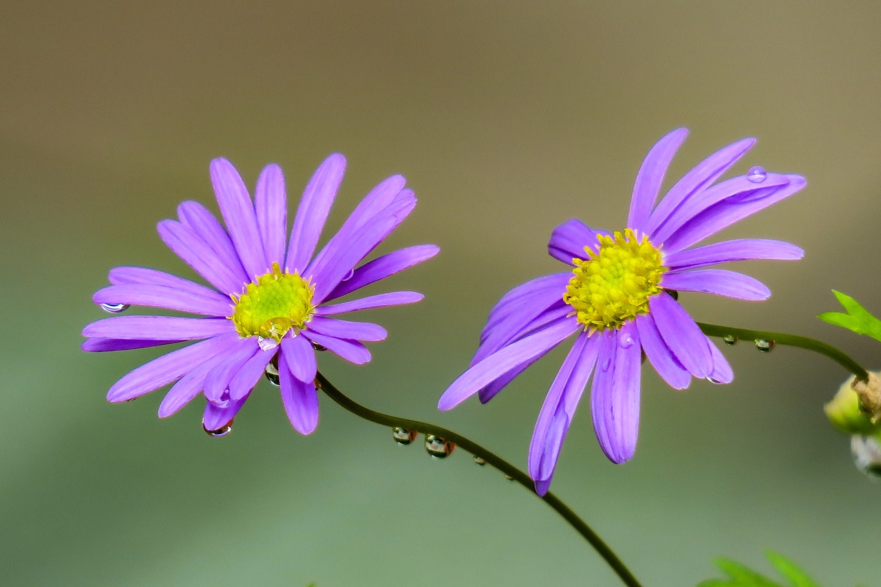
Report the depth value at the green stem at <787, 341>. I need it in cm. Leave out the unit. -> 8.1
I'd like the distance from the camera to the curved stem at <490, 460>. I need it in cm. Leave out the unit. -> 8.1
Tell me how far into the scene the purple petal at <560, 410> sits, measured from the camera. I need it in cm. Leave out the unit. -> 8.5
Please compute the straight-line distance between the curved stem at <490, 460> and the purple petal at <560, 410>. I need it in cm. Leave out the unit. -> 0.7
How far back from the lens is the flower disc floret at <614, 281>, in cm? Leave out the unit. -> 9.1
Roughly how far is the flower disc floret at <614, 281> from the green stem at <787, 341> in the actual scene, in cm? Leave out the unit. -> 1.4
